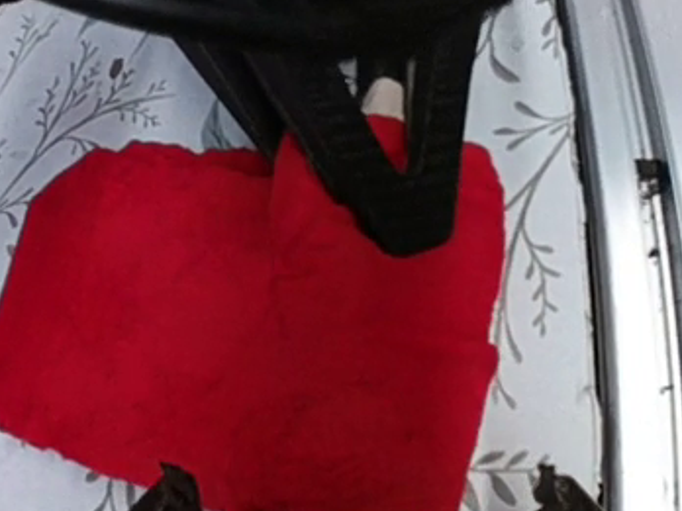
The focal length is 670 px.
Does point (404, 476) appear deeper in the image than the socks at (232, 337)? No.
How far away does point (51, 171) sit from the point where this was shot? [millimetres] 196
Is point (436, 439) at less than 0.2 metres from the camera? Yes.
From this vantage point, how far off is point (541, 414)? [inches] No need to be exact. 5
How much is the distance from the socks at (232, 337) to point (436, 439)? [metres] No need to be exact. 0.05
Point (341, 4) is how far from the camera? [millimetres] 138
